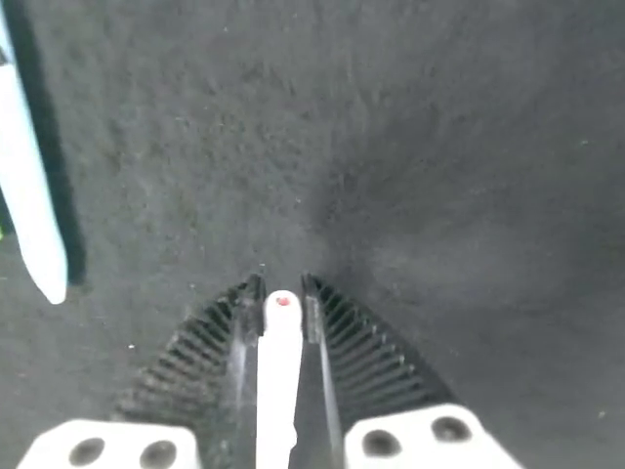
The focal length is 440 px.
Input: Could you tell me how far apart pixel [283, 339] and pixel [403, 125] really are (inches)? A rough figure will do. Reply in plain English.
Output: Roughly 3 inches.
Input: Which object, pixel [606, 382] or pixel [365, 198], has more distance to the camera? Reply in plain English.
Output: Looks like pixel [606, 382].
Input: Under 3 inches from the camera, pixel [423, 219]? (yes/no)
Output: no
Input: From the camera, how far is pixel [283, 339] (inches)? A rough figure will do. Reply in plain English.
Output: 5 inches or so.
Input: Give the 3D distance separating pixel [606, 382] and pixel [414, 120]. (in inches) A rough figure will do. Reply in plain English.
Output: I'd say 5 inches.
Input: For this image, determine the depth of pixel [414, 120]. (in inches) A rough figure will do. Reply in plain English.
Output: It's 5 inches away.
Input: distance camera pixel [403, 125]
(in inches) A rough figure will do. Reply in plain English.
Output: It's roughly 5 inches from the lens.
